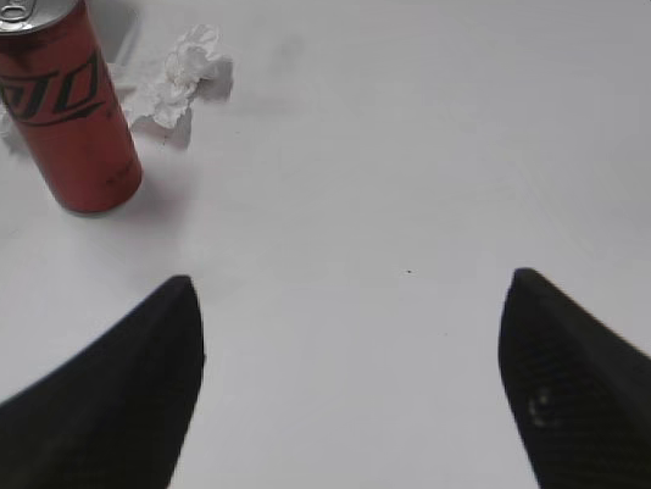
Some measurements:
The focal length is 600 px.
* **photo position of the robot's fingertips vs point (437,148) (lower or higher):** Lower
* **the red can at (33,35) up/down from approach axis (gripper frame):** Up by 3 centimetres
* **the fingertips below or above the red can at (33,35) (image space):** Below
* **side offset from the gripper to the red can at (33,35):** Left by 14 centimetres
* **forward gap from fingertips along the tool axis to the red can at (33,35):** 18 centimetres
